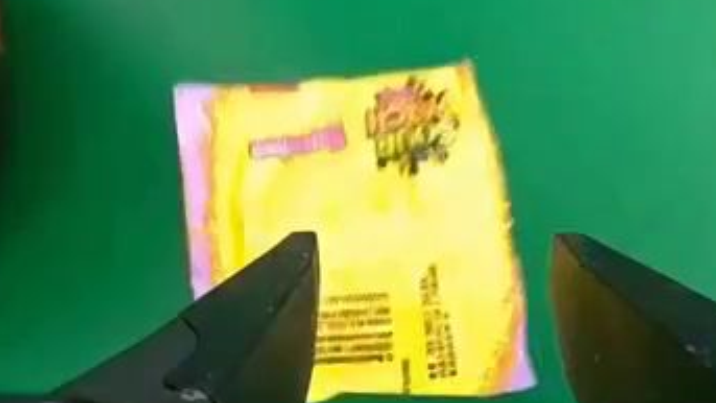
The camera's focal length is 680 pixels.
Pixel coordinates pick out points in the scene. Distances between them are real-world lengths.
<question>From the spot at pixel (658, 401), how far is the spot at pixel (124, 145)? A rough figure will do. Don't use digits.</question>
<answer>thirteen centimetres</answer>
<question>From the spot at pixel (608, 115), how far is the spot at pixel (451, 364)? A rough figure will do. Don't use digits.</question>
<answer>seven centimetres</answer>
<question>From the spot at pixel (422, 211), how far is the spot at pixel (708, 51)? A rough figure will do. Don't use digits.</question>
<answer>eight centimetres</answer>
